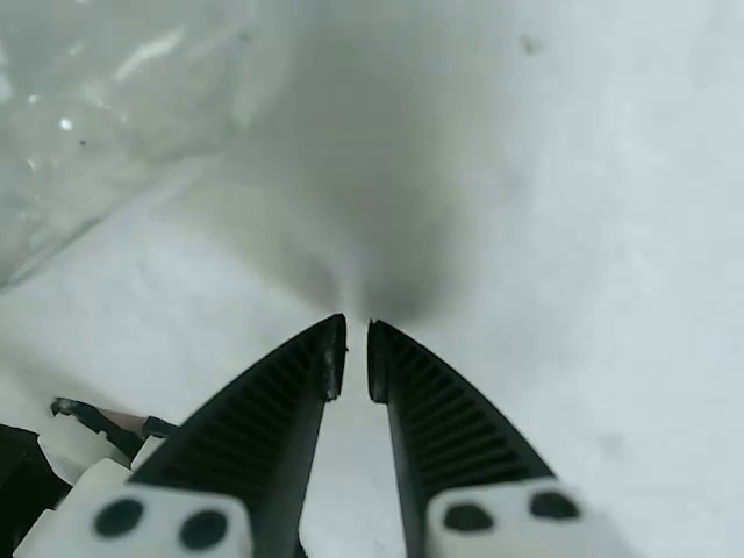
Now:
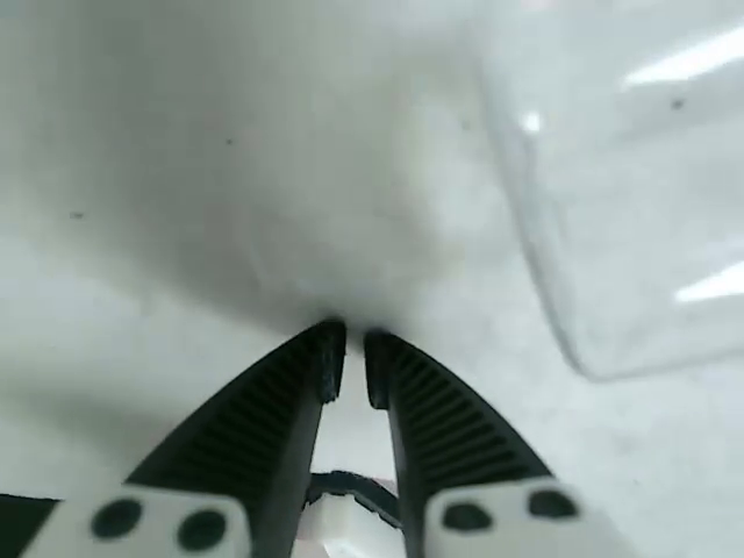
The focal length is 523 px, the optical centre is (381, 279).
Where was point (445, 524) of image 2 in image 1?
on the gripper
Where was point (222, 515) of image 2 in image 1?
on the gripper
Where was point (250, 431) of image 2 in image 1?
on the gripper
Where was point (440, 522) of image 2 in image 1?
on the gripper
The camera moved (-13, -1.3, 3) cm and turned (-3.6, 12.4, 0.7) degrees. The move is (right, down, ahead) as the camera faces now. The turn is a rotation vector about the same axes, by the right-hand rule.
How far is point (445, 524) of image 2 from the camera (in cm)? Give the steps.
Same point in image 1: it moves with the camera, so can't triangulate
Depth by eye ≈ 7.4 cm
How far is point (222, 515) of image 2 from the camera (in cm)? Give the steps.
Same point in image 1: it moves with the camera, so can't triangulate
Depth by eye ≈ 7.4 cm
